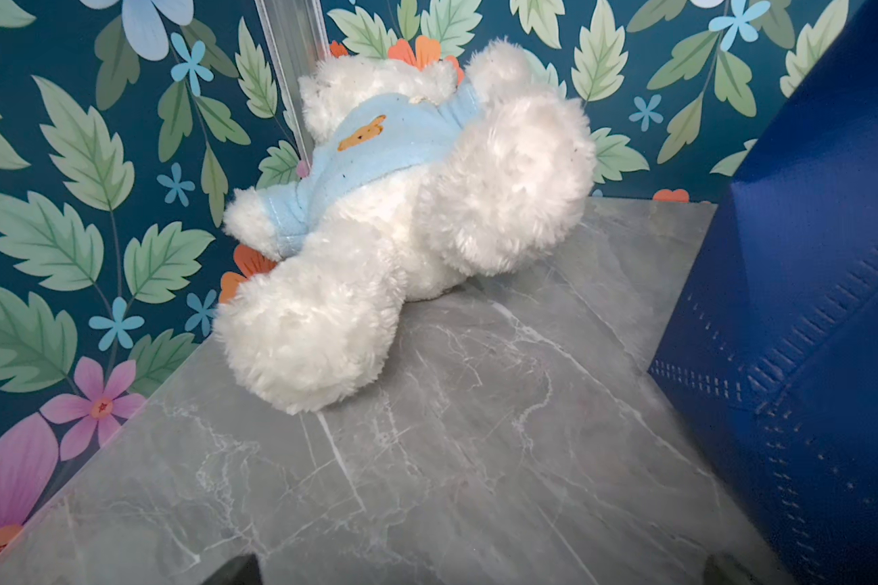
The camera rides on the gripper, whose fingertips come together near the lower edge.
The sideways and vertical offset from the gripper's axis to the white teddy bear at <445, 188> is 0.8 inches to the left and 1.7 inches up.
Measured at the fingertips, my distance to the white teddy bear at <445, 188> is 6.8 inches.
